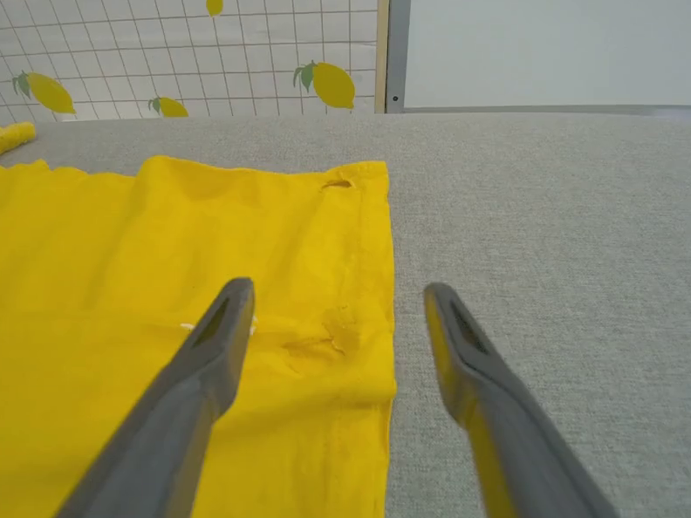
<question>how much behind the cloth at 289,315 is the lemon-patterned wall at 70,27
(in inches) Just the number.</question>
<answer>22.5</answer>
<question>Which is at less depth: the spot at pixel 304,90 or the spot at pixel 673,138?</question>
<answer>spot at pixel 673,138</answer>
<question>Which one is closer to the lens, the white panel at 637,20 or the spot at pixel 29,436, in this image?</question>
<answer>spot at pixel 29,436</answer>
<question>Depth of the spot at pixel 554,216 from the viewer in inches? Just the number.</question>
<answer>9.7</answer>
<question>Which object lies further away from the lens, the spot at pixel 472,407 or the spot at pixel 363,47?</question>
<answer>spot at pixel 363,47</answer>
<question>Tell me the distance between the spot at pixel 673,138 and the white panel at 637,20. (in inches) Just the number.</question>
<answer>30.5</answer>
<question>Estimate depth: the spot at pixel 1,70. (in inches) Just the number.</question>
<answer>31.8</answer>
